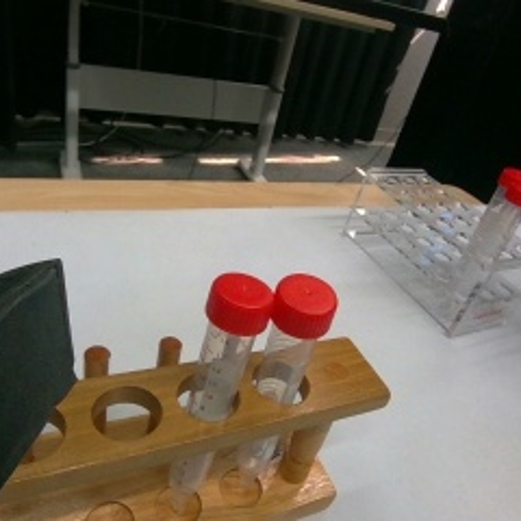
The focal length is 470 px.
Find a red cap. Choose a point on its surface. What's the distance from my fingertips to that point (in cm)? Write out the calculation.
Where the fingertips would meet: pixel (296, 293), depth ≈ 11.4 cm
Red cap: pixel (237, 307), depth ≈ 14.3 cm
Forward = object depth - fingertip depth = 14.3 - 11.4 = 2.9 cm
Right of the fingertips ≈ -1.5 cm
Down from the fingertips ≈ 0.6 cm
Total distance = sqrt(forward^2 + right^2 + down^2) = sqrt(2.9^2 + (-1.5)^2 + 0.6^2) = 3.3 cm
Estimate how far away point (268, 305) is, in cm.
14.7
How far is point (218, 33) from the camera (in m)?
2.007
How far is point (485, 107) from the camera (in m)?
1.370
